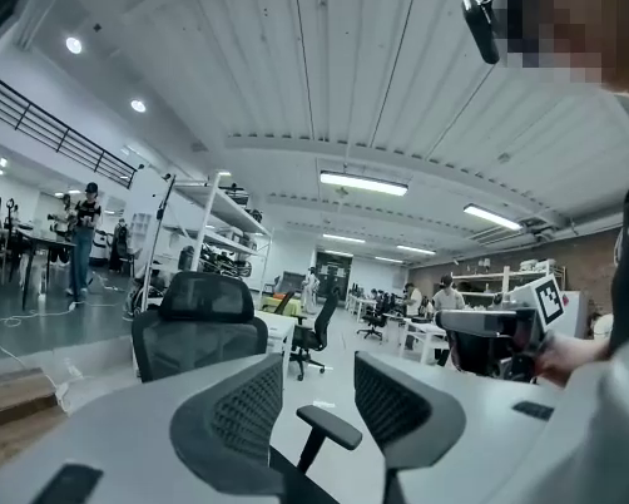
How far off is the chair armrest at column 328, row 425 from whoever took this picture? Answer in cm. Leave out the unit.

45.0

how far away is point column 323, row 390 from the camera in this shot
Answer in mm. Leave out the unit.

1858

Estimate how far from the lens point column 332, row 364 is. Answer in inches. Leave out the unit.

100.4

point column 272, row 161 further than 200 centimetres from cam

yes

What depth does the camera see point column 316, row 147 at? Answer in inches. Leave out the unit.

87.4

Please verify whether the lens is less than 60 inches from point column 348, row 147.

no

